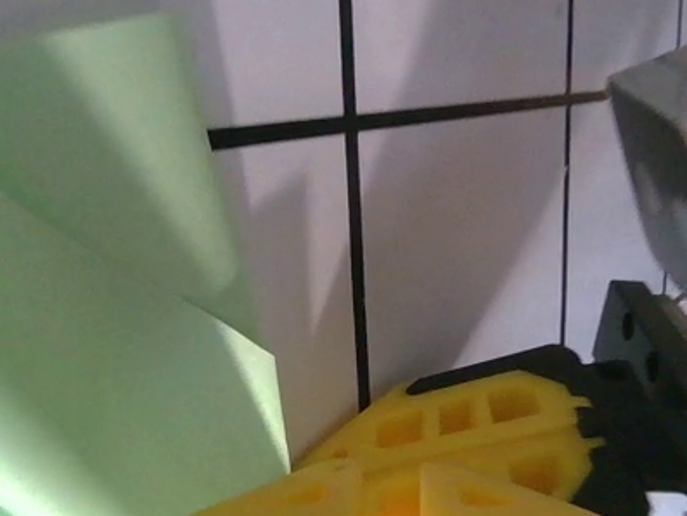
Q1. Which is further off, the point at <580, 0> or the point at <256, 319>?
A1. the point at <580, 0>

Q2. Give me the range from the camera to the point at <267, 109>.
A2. 12.8 cm

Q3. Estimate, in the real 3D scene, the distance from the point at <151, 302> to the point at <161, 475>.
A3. 3.2 cm

